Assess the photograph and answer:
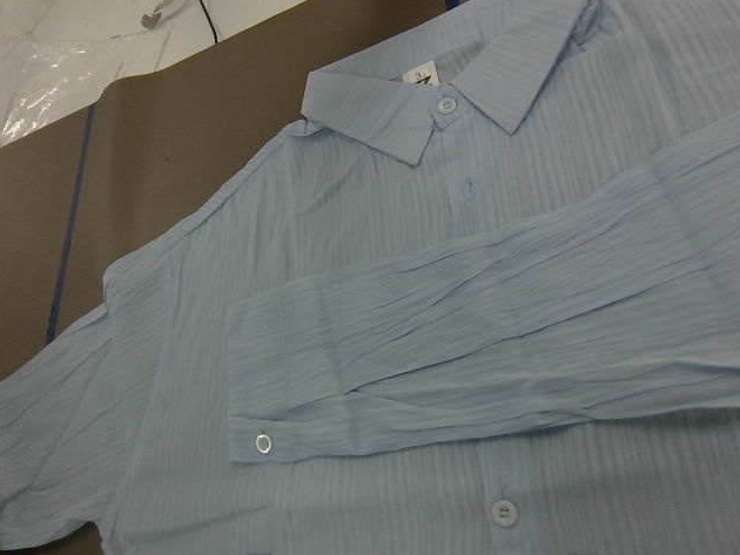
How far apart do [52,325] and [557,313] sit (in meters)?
0.434

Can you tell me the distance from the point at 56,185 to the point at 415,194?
0.409m

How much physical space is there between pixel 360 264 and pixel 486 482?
0.515 feet

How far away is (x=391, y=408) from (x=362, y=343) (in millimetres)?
46

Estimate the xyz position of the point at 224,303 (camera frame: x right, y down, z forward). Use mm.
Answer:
(-108, 19, 407)

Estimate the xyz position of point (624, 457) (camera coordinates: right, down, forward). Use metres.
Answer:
(0.120, 0.085, 0.256)

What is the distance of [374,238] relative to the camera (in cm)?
36.7

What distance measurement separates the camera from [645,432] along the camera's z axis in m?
0.257

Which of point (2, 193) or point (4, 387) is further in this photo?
point (2, 193)

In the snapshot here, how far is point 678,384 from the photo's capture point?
0.255 m

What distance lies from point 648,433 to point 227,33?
2.200ft

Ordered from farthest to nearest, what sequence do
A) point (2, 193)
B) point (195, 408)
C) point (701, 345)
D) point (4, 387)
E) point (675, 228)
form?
point (2, 193) > point (4, 387) > point (195, 408) > point (675, 228) > point (701, 345)

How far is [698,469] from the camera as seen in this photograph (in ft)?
0.791

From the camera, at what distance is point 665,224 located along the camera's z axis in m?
0.287

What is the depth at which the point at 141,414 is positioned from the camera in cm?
40.4

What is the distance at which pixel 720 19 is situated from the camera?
311mm

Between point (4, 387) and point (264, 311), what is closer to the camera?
point (264, 311)

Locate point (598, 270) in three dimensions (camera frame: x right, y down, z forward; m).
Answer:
(0.123, -0.004, 0.293)

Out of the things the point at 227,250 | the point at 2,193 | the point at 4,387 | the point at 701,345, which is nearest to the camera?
the point at 701,345

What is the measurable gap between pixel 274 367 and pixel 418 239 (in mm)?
129

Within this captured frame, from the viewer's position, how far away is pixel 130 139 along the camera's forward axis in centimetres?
53.2

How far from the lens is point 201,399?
0.385 meters

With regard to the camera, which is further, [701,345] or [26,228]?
[26,228]
